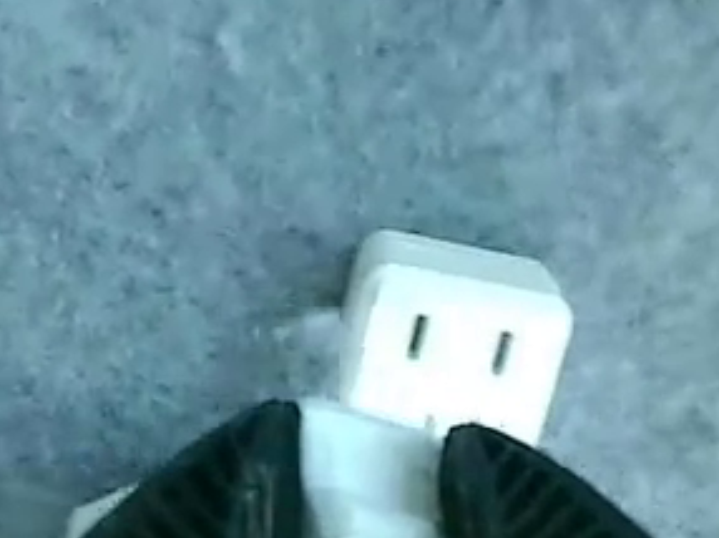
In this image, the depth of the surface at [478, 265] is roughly 160 millimeters.
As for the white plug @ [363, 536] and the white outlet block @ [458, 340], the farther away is the white outlet block.
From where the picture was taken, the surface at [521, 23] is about 162 millimeters away.
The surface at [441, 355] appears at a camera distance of 151 millimeters.
